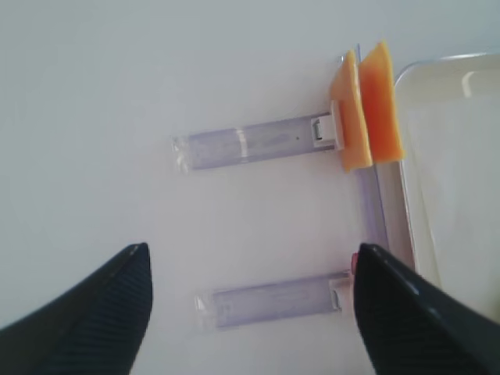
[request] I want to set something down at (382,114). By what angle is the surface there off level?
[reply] 81 degrees
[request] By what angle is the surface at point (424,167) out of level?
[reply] 1 degree
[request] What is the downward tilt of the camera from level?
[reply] 87 degrees
